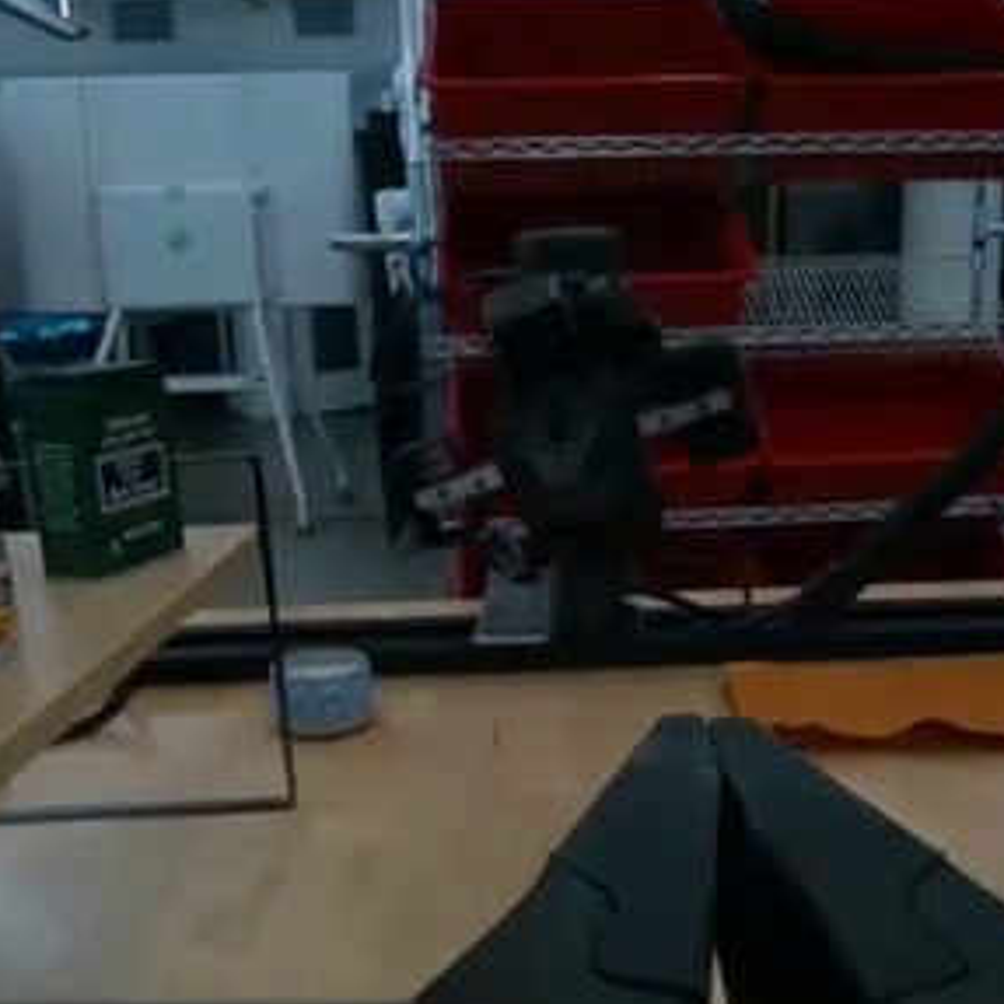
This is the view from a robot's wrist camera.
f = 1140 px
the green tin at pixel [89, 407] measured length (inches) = 3.2
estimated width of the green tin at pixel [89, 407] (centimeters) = 5.6
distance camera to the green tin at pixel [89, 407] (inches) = 17.1
